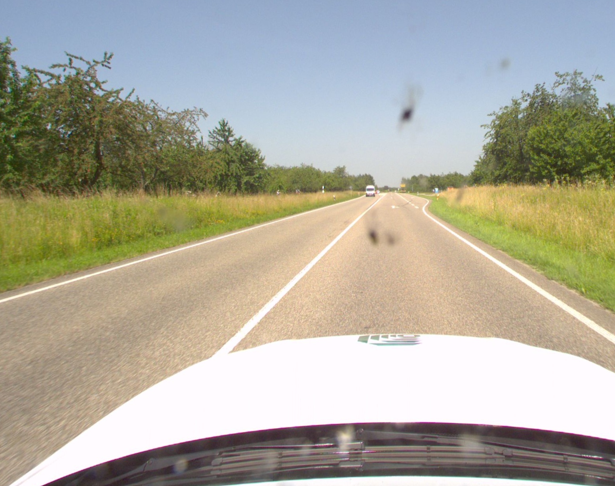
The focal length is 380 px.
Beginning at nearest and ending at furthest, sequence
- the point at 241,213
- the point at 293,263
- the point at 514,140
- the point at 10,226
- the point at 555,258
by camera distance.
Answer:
the point at 555,258
the point at 293,263
the point at 10,226
the point at 241,213
the point at 514,140

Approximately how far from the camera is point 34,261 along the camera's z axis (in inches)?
410

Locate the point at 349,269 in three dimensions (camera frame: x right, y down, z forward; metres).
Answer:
(0.87, 0.50, 7.58)

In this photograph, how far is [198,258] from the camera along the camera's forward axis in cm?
963

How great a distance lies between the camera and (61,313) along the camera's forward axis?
5.81m

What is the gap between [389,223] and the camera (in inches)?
686

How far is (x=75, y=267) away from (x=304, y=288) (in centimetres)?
501

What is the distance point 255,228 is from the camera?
659 inches

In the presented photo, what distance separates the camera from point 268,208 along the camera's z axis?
2741 centimetres

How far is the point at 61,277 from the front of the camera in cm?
828

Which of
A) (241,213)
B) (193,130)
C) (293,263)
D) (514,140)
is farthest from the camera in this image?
(514,140)

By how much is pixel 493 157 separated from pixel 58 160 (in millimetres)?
37690

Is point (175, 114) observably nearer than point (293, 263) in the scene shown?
No

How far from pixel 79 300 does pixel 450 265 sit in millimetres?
6122

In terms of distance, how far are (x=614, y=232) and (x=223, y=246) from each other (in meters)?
10.0

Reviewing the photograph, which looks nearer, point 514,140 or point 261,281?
point 261,281

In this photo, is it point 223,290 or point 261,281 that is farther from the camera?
point 261,281

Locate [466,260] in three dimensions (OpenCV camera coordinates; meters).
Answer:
(3.47, 0.40, 7.96)

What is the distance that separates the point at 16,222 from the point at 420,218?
15.9m

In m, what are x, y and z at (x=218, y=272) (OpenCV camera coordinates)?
(-1.61, 0.51, 8.03)

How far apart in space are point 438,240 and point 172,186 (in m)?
35.7

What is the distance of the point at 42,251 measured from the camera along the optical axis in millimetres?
10821

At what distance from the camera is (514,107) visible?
1622 inches
